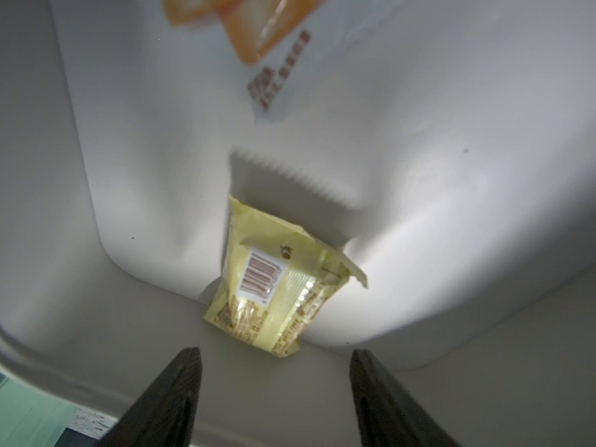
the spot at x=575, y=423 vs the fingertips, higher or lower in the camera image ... Lower.
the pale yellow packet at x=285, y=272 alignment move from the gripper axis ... Right: 0.002 metres; up: 0.027 metres.
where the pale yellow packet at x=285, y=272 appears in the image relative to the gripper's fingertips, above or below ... Above.
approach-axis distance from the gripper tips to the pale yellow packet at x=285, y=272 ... 0.015 metres.
